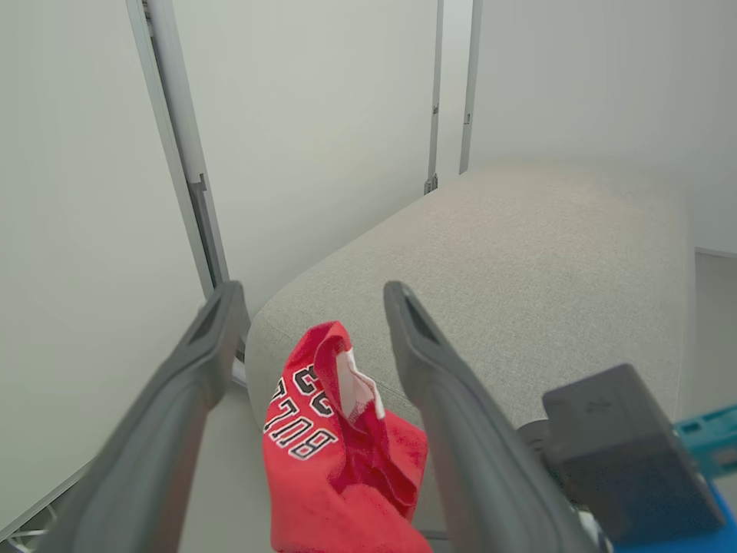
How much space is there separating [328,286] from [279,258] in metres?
0.391

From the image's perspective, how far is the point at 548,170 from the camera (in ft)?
3.472

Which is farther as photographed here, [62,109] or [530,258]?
[530,258]

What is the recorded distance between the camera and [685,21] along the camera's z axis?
3.388ft

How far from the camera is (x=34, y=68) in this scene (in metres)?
0.423

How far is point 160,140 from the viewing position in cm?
60.1

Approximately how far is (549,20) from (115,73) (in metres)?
1.258

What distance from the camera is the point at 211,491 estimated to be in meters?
0.663

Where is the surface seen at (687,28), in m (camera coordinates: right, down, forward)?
(0.865, -0.674, 1.037)

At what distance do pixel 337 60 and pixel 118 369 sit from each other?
865mm

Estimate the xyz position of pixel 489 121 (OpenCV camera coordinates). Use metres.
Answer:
(0.449, -0.579, 1.431)

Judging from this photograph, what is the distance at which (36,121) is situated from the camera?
44.0 centimetres

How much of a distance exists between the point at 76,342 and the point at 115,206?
0.763ft

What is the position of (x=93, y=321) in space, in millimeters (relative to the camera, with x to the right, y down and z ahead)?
(-457, 76, 572)

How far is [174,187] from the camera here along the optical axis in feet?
2.115

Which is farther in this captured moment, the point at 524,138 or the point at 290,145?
the point at 524,138

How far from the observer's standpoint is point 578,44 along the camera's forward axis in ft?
3.847

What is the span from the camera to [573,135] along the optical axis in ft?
4.268

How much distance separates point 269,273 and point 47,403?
0.516 meters

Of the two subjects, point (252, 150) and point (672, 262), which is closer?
point (672, 262)

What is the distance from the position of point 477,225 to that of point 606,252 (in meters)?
0.209

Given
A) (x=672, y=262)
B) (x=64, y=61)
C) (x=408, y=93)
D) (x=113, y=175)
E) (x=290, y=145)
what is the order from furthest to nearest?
(x=408, y=93) > (x=290, y=145) > (x=672, y=262) > (x=113, y=175) > (x=64, y=61)

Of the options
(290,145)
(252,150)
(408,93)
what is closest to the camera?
(252,150)
